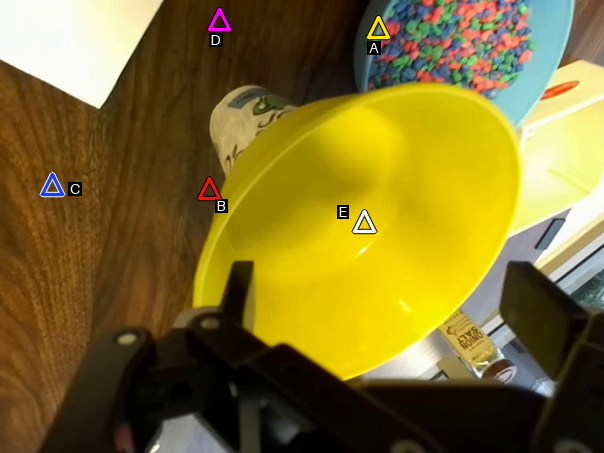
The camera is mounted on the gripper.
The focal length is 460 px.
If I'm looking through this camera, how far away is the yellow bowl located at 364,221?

297 millimeters

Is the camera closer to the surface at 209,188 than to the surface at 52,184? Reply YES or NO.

NO

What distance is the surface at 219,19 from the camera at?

300 millimeters

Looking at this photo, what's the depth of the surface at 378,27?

278 millimeters

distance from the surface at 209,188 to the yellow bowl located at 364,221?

137 millimeters

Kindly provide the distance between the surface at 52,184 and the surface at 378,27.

238 millimeters

